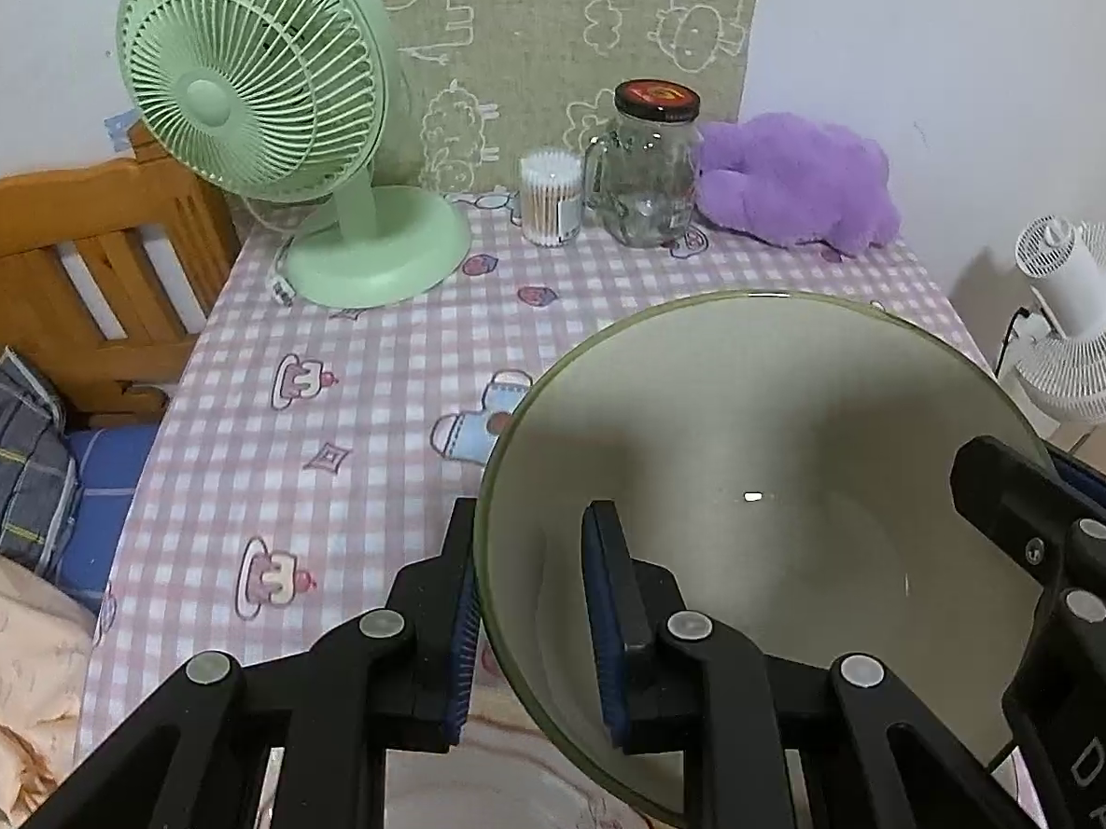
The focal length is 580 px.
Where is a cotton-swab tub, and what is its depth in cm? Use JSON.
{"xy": [550, 196], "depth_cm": 47.3}
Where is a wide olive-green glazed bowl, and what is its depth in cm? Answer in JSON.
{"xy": [760, 527], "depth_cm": 14.8}
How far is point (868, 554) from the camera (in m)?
0.133
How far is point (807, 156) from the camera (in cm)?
46.7
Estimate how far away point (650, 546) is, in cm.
14.6
